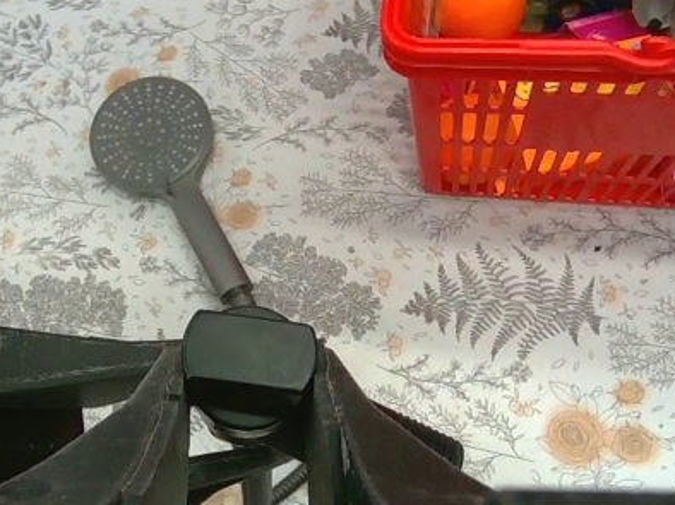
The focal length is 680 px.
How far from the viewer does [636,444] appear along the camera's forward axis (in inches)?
20.84

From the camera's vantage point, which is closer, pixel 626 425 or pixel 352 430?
pixel 352 430

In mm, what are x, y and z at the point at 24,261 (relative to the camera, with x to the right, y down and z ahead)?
(-300, 8, 617)

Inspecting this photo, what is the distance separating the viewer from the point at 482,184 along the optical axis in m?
0.580

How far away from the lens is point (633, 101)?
431 millimetres

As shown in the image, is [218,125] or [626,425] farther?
[218,125]

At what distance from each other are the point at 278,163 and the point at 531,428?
0.319m

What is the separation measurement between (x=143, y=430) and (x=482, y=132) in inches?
16.76

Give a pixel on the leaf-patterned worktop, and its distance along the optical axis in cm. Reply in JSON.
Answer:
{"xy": [516, 326], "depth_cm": 56.8}

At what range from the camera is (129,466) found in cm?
8.0

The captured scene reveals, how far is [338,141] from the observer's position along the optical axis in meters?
0.643

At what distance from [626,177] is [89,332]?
461 mm

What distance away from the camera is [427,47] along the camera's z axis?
385mm

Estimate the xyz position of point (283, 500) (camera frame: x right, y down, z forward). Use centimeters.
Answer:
(-4.3, 19.7, 52.5)

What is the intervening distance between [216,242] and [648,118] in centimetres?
33.6

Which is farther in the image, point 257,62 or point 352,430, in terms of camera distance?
point 257,62

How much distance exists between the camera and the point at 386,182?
62.4cm

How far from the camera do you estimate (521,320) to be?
22.43 inches
